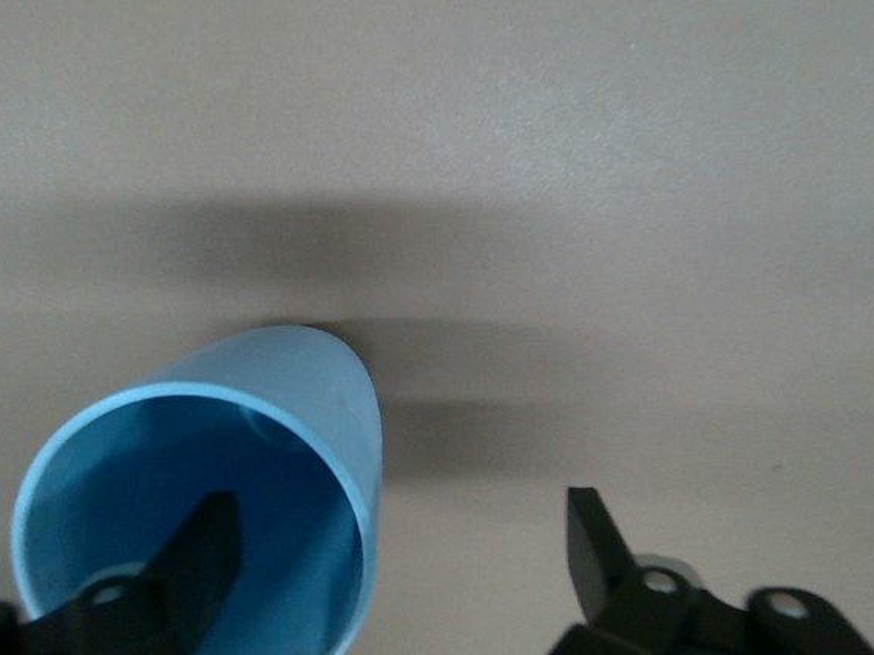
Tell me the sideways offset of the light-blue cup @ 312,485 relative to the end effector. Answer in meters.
left: 0.035
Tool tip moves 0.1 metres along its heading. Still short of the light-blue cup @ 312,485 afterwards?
no
